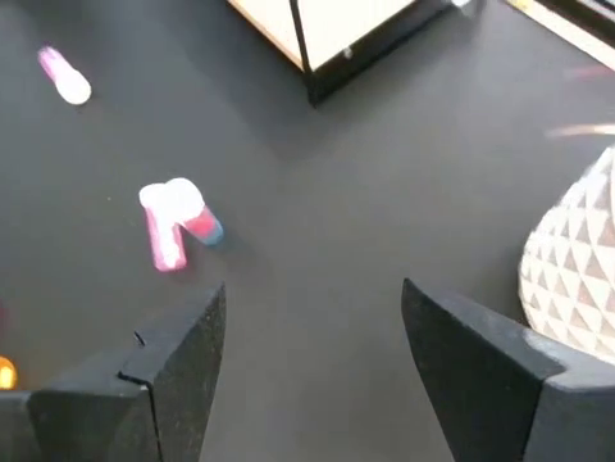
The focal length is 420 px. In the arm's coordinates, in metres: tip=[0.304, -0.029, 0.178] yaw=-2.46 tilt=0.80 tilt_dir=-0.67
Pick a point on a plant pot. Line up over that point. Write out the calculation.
Plant pot: at (607, 277)
Spot straight below the gripper: (362, 368)
Offset right in the picture ≈ 0.108 m
Offset up in the picture ≈ 0.024 m
Picture right, in the arm's axes = (cos(yaw), sin(yaw)) = (cos(-2.46), sin(-2.46)) = (-0.777, -0.630)
Picture up, in the arm's axes = (-sin(yaw), cos(yaw)) = (0.630, -0.777)
Move = offset right × picture right + offset up × picture up = 0.108 × (-0.777, -0.630) + 0.024 × (0.630, -0.777) = (-0.069, -0.087) m
Goal = tip + move = (0.304, -0.029) + (-0.069, -0.087) = (0.235, -0.116) m
Length of the move = √((-0.069)² + (-0.087)²) = 0.111 m
Lined up before moving (within 0.02 m)? 0.111 ≥ 0.02, so no
